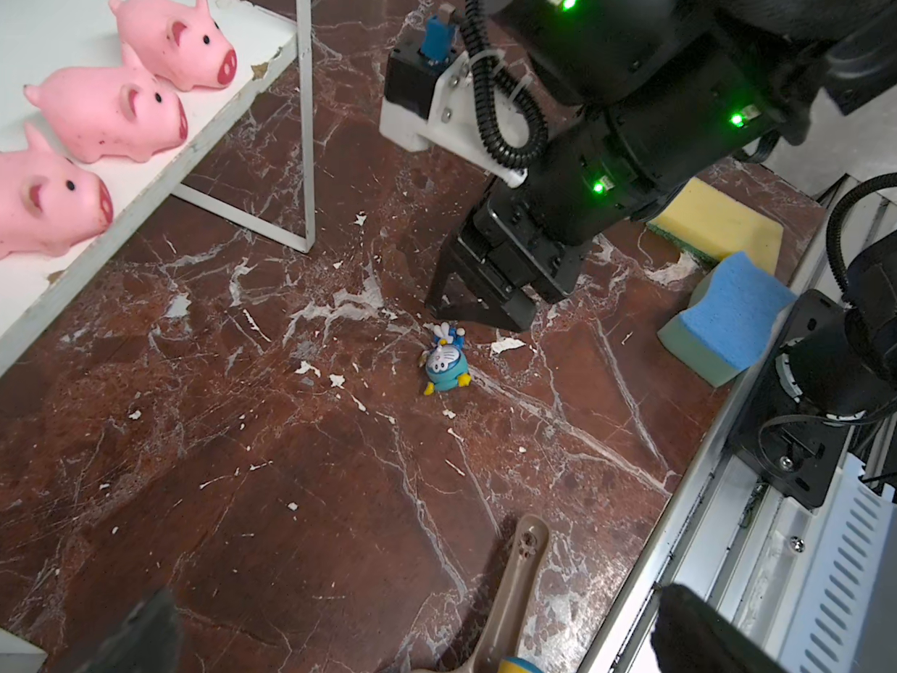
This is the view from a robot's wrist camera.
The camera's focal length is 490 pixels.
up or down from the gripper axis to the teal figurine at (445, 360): down
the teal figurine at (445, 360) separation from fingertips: 25.2 cm
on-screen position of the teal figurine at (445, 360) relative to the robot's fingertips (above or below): above
